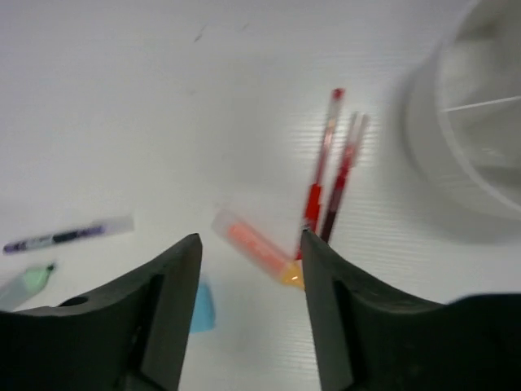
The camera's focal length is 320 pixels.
the blue highlighter depth (from camera) - 28 centimetres.
the orange marker at pixel (279, 265) left-right relation to gripper - Right.
end effector advance needed to reach the orange marker at pixel (279, 265) - 5 centimetres.
